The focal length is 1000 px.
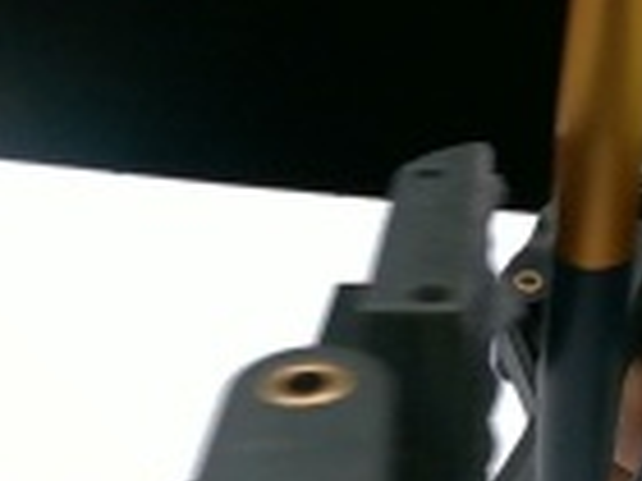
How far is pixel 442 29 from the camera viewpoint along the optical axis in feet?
3.327

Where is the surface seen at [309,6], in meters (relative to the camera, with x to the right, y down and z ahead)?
(-0.007, -0.240, 1.053)

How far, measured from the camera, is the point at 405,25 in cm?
102.6

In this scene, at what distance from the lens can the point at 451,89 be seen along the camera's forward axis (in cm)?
103.8

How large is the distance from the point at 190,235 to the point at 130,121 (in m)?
0.679

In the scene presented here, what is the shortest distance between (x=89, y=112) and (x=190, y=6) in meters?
0.184

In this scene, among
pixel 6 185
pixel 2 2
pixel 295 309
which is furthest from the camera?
pixel 2 2

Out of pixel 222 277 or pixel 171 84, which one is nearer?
pixel 222 277

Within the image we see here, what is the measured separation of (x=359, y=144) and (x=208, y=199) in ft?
1.823

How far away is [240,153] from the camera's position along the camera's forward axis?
115.1 cm

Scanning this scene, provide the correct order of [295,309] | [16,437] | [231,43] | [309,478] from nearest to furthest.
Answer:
[309,478], [16,437], [295,309], [231,43]

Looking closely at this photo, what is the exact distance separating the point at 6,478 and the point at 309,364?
1.004 feet

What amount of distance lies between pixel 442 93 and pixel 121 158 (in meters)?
0.387

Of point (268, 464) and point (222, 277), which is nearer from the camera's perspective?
point (268, 464)

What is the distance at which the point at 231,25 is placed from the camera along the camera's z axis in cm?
108.8

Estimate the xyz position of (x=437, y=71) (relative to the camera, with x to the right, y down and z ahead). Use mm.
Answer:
(123, -176, 1035)

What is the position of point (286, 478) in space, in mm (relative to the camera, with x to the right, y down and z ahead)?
(-2, 16, 68)

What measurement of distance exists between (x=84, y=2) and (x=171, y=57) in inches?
4.16

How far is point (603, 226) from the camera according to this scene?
0.085 meters

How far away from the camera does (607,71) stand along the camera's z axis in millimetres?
77

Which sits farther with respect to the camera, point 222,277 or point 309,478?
point 222,277

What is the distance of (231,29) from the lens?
1090 millimetres

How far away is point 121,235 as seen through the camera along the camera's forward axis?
1.722 ft
